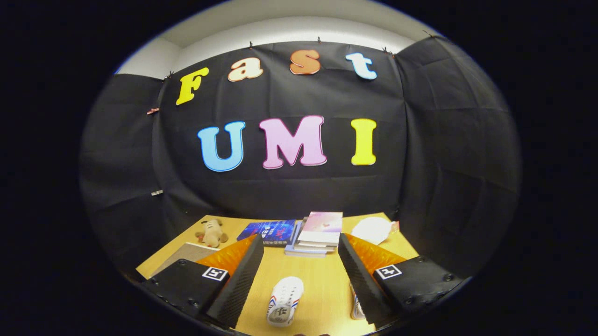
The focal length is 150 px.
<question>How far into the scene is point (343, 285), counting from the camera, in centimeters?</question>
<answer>about 34.1 centimeters</answer>
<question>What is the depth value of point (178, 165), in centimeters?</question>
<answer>about 85.4 centimeters</answer>
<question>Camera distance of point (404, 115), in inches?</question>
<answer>about 31.5 inches</answer>
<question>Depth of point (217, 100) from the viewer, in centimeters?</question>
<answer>about 75.9 centimeters</answer>
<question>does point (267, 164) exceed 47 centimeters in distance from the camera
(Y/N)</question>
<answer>Y</answer>
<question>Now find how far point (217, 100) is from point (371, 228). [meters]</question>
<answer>about 1.145 meters</answer>
